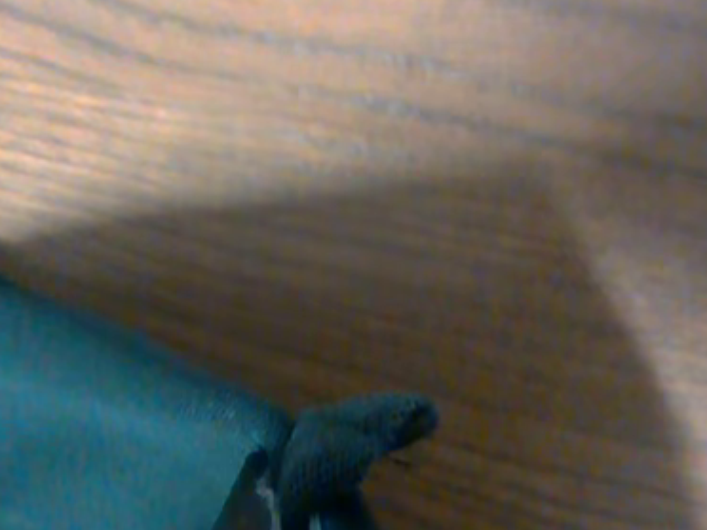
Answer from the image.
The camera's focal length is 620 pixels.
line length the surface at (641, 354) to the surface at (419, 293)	5 cm.
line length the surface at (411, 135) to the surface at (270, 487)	10 cm.
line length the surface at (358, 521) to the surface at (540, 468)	9 cm.
